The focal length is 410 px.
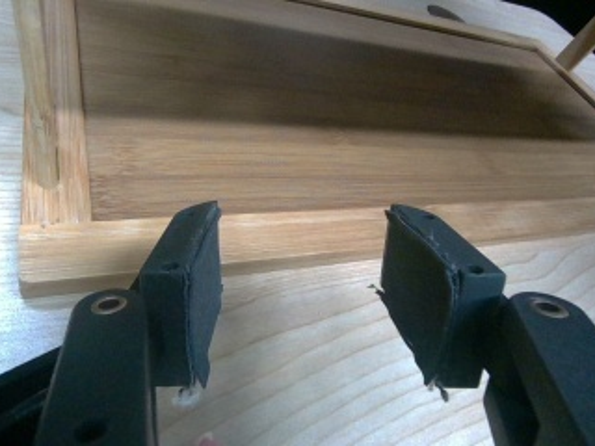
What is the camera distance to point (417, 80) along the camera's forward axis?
28.5cm

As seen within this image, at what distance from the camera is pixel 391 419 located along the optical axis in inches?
5.29

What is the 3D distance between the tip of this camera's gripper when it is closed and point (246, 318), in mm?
37

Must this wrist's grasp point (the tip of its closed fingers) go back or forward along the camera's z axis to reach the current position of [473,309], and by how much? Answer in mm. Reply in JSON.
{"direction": "back", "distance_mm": 36}

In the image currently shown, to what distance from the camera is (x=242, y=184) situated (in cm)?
16.6

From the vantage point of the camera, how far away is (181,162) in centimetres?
16.0

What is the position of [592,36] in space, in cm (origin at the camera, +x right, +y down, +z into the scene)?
(26.8, -17.1, 38.9)

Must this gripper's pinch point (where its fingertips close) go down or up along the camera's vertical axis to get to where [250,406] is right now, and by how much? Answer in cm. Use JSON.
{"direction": "down", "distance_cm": 4.7}

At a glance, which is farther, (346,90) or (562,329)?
(346,90)

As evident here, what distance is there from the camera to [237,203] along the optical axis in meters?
0.159

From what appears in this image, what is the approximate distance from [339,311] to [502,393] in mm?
81

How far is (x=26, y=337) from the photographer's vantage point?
4.19 inches

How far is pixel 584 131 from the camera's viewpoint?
1.122ft

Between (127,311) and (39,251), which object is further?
(39,251)

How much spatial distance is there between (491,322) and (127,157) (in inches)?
5.24

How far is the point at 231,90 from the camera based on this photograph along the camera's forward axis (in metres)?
0.201

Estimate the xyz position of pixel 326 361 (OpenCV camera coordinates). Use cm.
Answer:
(1.0, 4.7, 13.8)

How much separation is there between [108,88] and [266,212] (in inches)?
3.51

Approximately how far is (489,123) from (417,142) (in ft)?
0.275

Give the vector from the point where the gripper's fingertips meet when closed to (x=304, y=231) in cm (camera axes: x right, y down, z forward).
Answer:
(0.2, -0.4, 4.1)

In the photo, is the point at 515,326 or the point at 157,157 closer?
the point at 515,326

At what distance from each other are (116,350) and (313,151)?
0.498 ft

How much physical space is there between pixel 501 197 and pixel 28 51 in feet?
0.753

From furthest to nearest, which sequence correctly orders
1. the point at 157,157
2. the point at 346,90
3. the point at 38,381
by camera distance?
1. the point at 346,90
2. the point at 157,157
3. the point at 38,381

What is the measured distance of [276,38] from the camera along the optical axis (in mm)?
249

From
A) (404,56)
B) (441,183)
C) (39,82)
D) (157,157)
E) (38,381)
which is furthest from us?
(404,56)

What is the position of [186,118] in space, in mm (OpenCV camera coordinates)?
(-49, -47, 176)
